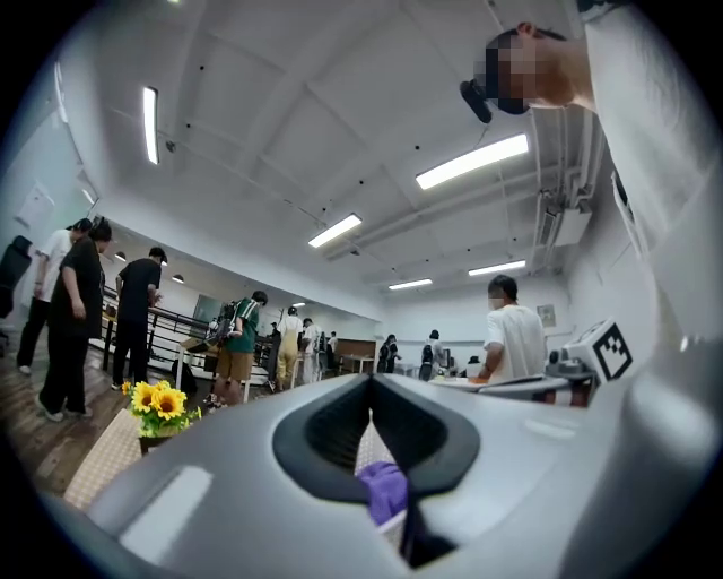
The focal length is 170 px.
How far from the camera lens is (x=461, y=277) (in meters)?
4.232

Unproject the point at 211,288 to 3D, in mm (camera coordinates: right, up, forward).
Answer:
(-5435, -3, 4883)

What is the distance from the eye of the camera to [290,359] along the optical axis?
275.0 centimetres

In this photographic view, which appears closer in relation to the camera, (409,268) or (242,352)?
(242,352)

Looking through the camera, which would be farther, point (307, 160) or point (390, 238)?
point (390, 238)

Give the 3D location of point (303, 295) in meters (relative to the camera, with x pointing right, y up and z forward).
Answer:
(-1.425, -0.161, 3.839)

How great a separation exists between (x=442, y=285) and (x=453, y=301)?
0.559m

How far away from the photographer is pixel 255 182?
5.807 feet

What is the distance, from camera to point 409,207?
2804 millimetres

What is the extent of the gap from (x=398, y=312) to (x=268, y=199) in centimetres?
467.6

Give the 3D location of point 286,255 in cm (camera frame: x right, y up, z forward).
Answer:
(-178.3, 77.4, 365.4)

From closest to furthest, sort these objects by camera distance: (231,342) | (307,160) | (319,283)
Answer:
(231,342) → (307,160) → (319,283)

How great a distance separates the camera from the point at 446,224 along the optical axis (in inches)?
114.47

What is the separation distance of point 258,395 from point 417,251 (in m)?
4.214

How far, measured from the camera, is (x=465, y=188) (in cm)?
220.3

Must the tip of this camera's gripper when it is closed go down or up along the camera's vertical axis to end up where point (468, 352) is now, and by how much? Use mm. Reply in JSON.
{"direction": "down", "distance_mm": 1642}

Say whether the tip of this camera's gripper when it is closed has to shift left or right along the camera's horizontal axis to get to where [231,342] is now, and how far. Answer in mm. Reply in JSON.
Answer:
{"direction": "left", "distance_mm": 1517}

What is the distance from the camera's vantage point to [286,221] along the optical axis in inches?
136.16

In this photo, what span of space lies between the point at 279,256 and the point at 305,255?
65.4cm

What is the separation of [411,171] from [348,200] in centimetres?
120.5

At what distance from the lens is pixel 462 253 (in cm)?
353.9

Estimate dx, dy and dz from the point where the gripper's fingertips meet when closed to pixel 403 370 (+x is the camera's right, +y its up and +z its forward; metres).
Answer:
(1.078, -2.201, 4.274)

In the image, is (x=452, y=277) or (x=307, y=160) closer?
(x=307, y=160)

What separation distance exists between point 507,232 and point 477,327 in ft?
8.239

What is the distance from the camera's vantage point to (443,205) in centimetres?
244.2

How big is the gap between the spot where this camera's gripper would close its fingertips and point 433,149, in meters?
2.709

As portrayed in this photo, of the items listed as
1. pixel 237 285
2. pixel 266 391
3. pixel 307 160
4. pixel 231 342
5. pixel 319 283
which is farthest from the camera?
pixel 237 285
